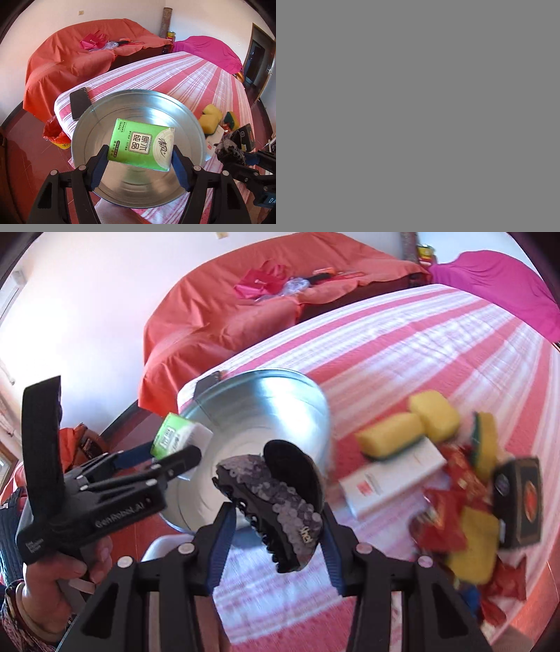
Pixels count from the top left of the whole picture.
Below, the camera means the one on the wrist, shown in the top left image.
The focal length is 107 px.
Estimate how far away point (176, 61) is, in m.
0.65
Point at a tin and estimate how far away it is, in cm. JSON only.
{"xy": [138, 193], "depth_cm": 16.8}
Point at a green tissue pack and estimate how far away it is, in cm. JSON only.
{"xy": [141, 145], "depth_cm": 10.5}
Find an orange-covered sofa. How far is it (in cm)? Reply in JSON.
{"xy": [72, 57], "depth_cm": 86.1}
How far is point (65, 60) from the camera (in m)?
0.78
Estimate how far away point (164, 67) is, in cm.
54.5
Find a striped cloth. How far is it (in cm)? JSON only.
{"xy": [181, 75], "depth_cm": 49.2}
